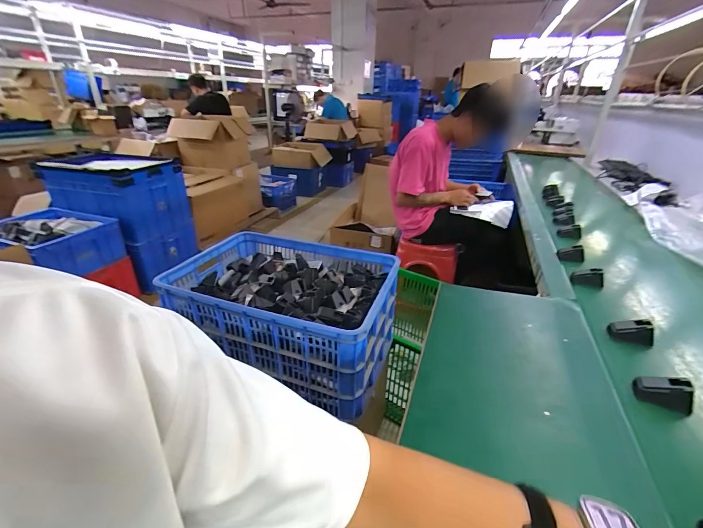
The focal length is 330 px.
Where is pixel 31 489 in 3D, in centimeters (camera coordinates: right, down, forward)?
(-14.0, 9.9, 14.5)

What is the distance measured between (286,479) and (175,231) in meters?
2.29

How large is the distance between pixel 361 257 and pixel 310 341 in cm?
35.6

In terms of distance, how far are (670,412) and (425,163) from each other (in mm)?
1143

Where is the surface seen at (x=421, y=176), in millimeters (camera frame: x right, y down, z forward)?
(302, -376, 1416)

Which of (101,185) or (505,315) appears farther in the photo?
(101,185)

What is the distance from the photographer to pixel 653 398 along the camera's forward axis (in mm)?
501

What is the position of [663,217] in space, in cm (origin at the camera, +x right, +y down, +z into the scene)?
(107.3, -16.2, 112.9)

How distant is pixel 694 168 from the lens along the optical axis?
5.726ft

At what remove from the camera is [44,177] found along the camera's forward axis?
194.1 cm

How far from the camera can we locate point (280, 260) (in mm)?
1150

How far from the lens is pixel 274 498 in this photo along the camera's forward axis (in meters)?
0.23

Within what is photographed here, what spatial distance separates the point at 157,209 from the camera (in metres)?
2.13

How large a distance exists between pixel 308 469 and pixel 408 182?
4.438 ft

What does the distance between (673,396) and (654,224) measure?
91.5cm

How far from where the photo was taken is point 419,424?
0.48m

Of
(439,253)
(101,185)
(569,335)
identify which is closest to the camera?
(569,335)

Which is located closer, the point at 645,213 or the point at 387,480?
the point at 387,480

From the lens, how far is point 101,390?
0.16 metres

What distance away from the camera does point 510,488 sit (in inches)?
12.00

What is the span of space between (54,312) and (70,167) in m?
2.49

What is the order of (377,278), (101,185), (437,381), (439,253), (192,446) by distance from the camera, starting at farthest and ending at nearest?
(101,185), (439,253), (377,278), (437,381), (192,446)

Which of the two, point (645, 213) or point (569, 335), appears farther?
point (645, 213)
